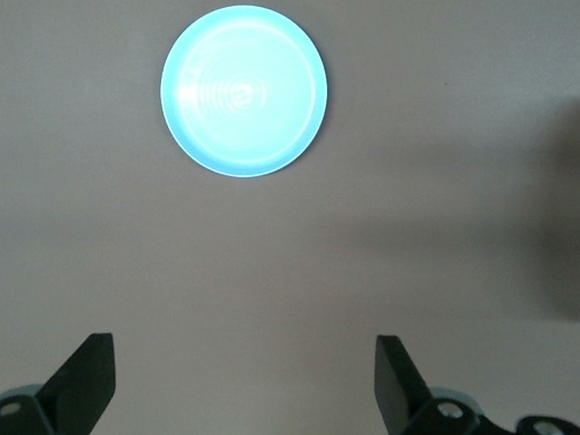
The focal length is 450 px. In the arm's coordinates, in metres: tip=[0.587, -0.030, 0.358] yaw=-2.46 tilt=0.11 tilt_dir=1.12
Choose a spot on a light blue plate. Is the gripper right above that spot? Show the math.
Light blue plate: at (244, 81)
Where the gripper would land: (293, 204)
Offset right in the image ≈ -0.054 m
Offset up in the image ≈ 0.142 m
Image right, in the arm's axes = (cos(yaw), sin(yaw)) = (cos(-2.46), sin(-2.46)) = (-0.777, -0.630)
Image up, in the arm's axes = (-sin(yaw), cos(yaw)) = (0.630, -0.777)
Move = offset right × image right + offset up × image up = -0.054 × (-0.777, -0.630) + 0.142 × (0.630, -0.777) = (0.131, -0.076) m
New position = tip + move = (0.587, -0.030) + (0.131, -0.076) = (0.718, -0.106) m
Distance to move = √(0.131² + (-0.076)²) = 0.151 m
Lined up (within 0.02 m)? 0.151 ≥ 0.02, so no
